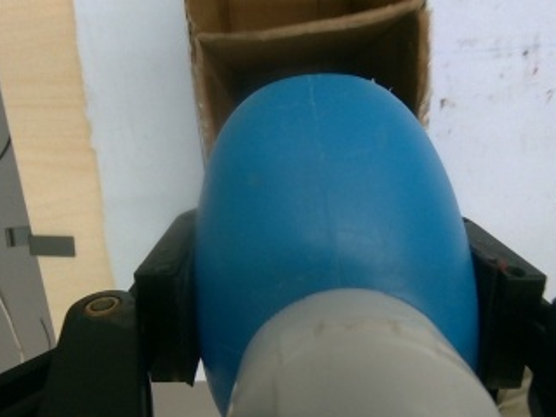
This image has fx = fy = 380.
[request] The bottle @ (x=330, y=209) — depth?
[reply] About 2.9 inches.
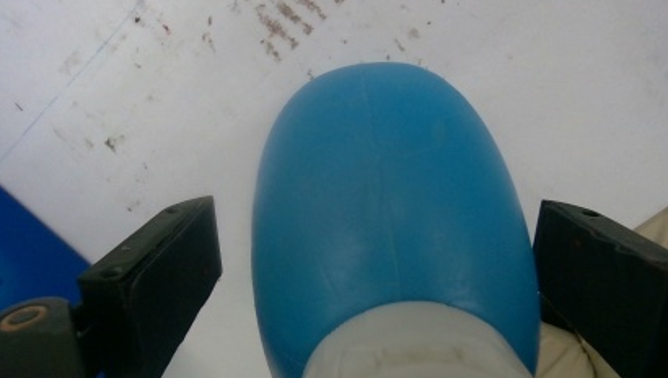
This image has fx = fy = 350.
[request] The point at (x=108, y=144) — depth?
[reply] About 8.8 inches.
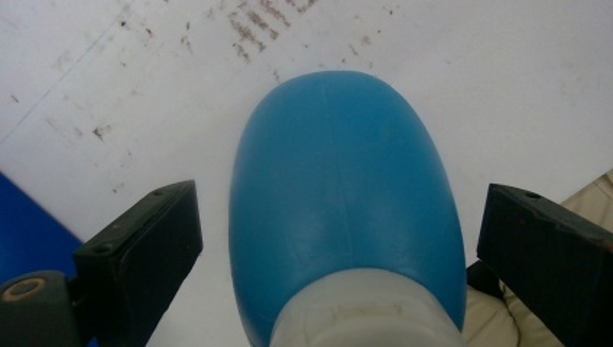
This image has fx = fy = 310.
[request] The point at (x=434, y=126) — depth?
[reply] About 9.1 inches.
